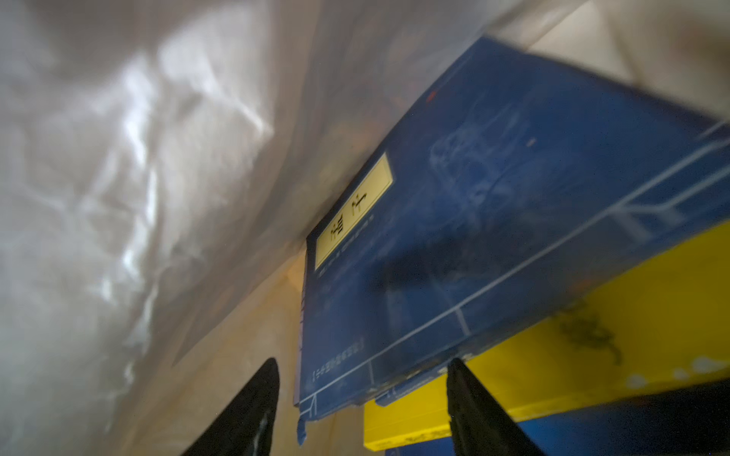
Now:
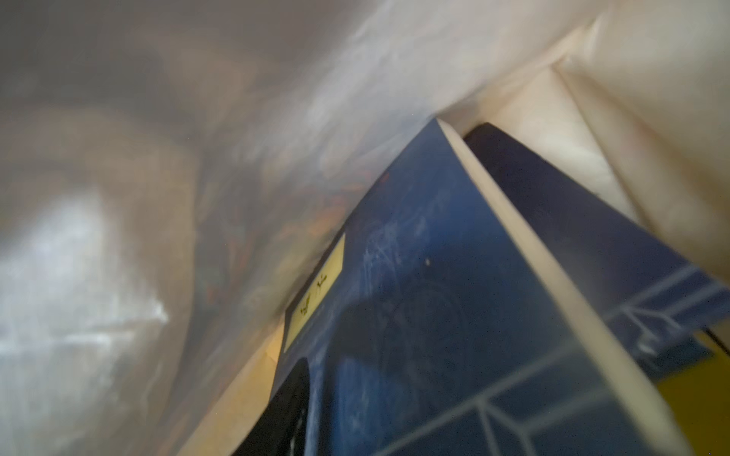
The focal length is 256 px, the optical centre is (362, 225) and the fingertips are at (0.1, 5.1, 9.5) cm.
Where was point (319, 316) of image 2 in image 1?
[369, 225]
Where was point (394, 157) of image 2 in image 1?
[438, 75]
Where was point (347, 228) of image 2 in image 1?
[386, 148]
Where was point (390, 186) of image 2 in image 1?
[446, 100]
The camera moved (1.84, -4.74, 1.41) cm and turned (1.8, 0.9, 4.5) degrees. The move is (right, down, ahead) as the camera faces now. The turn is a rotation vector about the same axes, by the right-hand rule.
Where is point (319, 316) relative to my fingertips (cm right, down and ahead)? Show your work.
Same point in image 1: (369, 225)
Lens distortion: small, but non-square pixels can throw off triangulation
Estimated depth ≈ 13.6 cm
Right of the camera ≈ -2.3 cm
Down from the camera ≈ 4.5 cm
Offset = (right, down, depth) − fingertips = (-2.3, 4.5, 13.6) − (0.1, 5.1, 9.5) = (-2.4, -0.6, 4.1) cm
Between the fingers? no
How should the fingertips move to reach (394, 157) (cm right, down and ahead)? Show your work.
Same point in image 1: (438, 75)
Lens distortion: small, but non-square pixels can throw off triangulation
Estimated depth ≈ 13.0 cm
Right of the camera ≈ 1.6 cm
Down from the camera ≈ -3.2 cm
Offset = (right, down, depth) − fingertips = (1.6, -3.2, 13.0) − (0.1, 5.1, 9.5) = (1.5, -8.3, 3.5) cm
Between the fingers? no
